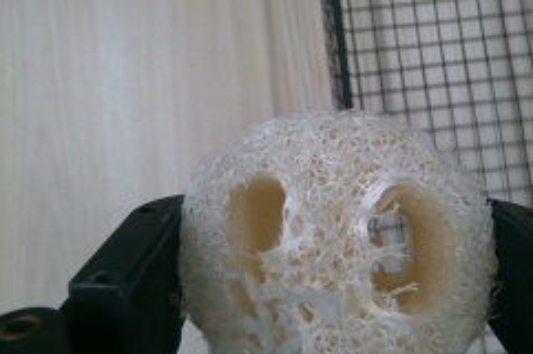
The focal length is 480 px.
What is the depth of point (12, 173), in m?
0.282
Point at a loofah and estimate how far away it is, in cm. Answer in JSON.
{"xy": [337, 308], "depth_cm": 8.1}
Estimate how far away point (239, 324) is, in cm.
8.4
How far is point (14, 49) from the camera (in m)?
0.290
